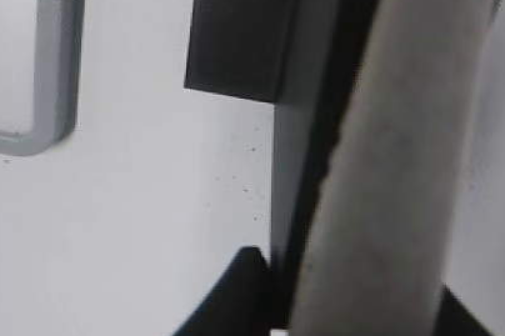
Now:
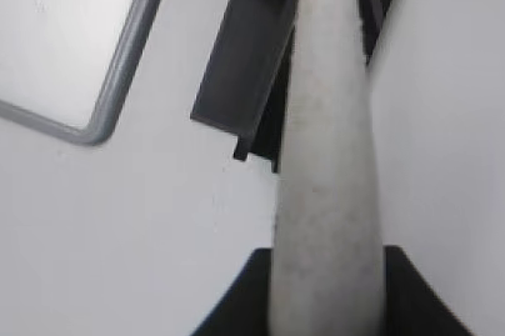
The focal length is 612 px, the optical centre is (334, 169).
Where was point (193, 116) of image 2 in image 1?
[188, 83]
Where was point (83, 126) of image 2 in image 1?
[24, 130]
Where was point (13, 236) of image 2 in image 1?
out of view
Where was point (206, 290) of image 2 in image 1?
hidden
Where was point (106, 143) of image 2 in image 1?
[66, 142]
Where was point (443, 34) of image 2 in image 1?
out of view
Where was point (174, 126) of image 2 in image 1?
[163, 101]
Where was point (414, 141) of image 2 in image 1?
out of view
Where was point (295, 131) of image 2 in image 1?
moved
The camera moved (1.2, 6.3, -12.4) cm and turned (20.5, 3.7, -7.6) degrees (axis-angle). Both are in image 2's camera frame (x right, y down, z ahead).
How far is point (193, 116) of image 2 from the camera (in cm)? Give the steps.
Match in image 1: (188, 83)
Lens distortion: small
Without the rotation = (188, 83) rotated by (-20.5, -3.7, 7.6) degrees = (142, 282)
Parallax in y = 282 - 116 = 166 px
Pixels from centre = 282 - 169 = 113 px
Depth = (focal length × move down - pixels from centre × move ahead) / parallax = (612 × 6.3 - 113 × (-12.4)) / 166 = (3855.6 - (-1401.2)) / 166 = 5256.8 / 166 = 31.7 cm
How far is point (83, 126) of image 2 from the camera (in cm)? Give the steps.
Match in image 1: (24, 130)
Lens distortion: small
Without the rotation = (24, 130) rotated by (-20.5, -3.7, 7.6) degrees = (-45, 309)
Parallax in y = 309 - 126 = 183 px
Pixels from centre = 309 - 169 = 140 px
Depth = (focal length × move down - pixels from centre × move ahead) / parallax = (612 × 6.3 - 140 × (-12.4)) / 183 = (3855.6 - (-1736)) / 183 = 5591.6 / 183 = 30.6 cm
